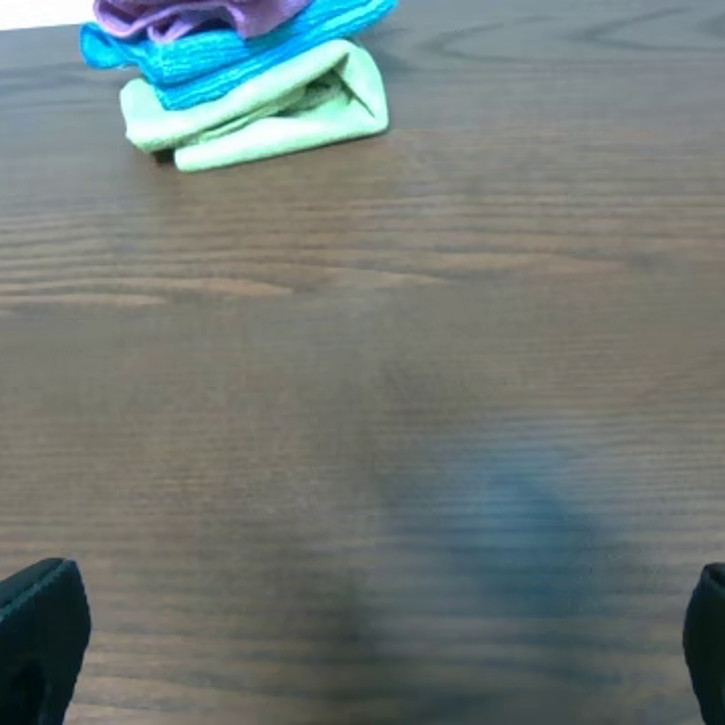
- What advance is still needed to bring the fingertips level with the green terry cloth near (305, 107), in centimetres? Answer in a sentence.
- Counting only the direction the gripper points, the green terry cloth near (305, 107) is ahead of the jaw tips by 34.8 centimetres.
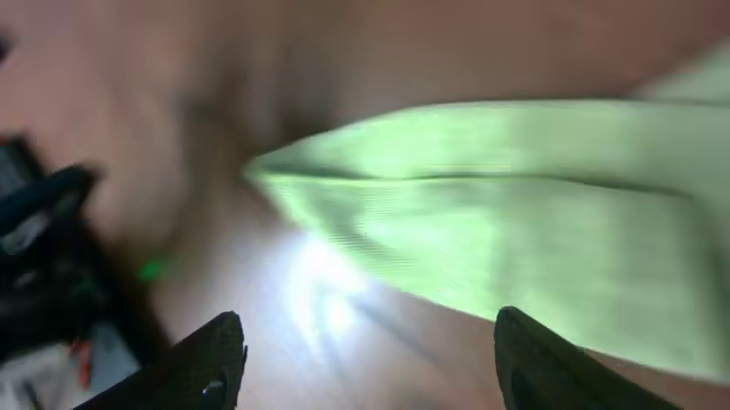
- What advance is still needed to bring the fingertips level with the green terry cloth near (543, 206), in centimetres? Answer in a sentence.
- Counting only the direction the gripper points, the green terry cloth near (543, 206) is ahead of the jaw tips by 12.0 centimetres.
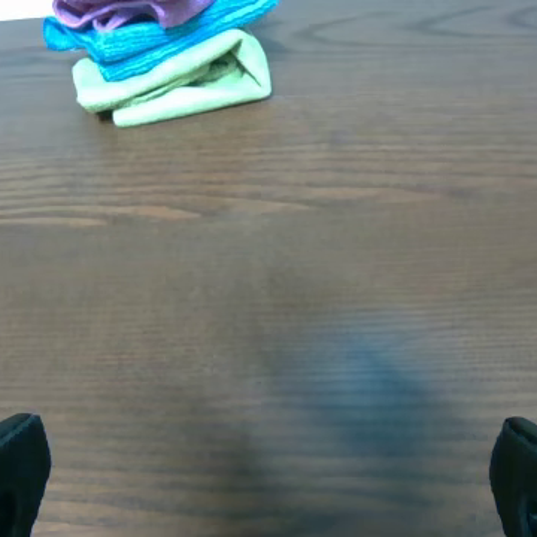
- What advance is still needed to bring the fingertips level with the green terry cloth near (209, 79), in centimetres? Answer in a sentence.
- Counting only the direction the gripper points, the green terry cloth near (209, 79) is ahead of the jaw tips by 34.8 centimetres.
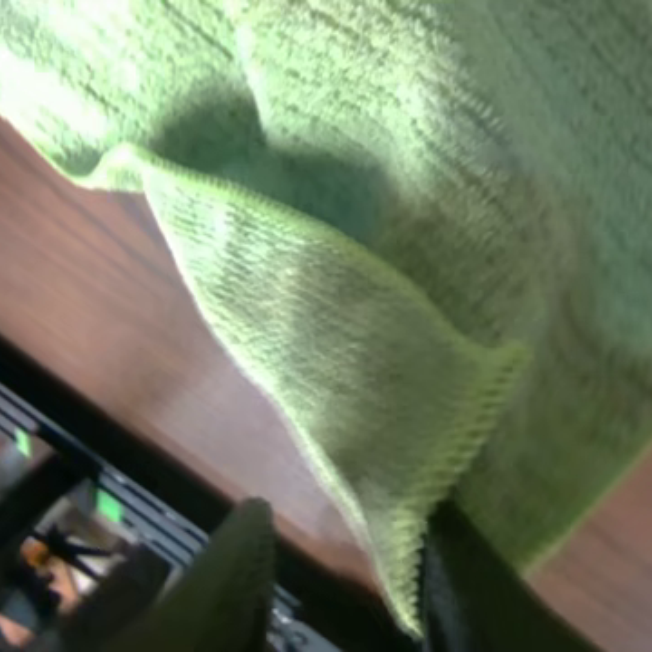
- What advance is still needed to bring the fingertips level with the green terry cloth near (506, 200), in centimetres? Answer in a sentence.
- Counting only the direction the gripper points, the green terry cloth near (506, 200) is ahead of the jaw tips by 6.0 centimetres.
